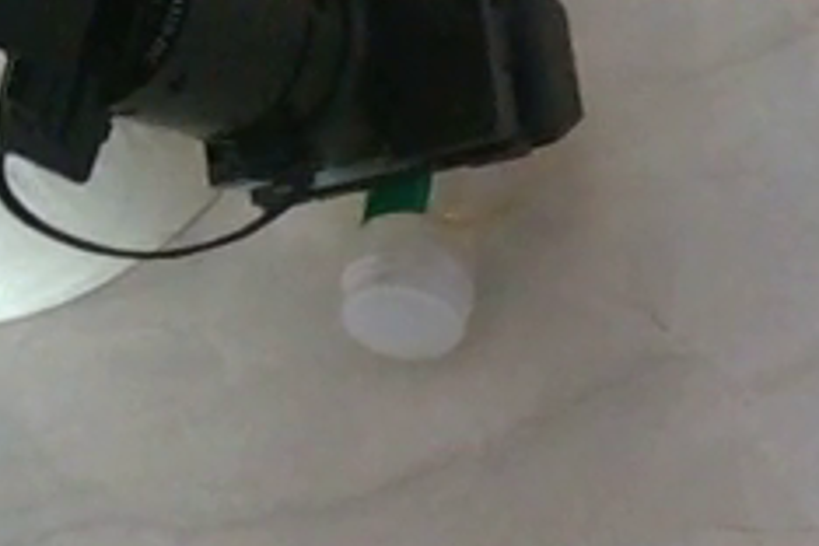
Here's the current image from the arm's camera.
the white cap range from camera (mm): 420
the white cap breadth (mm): 40
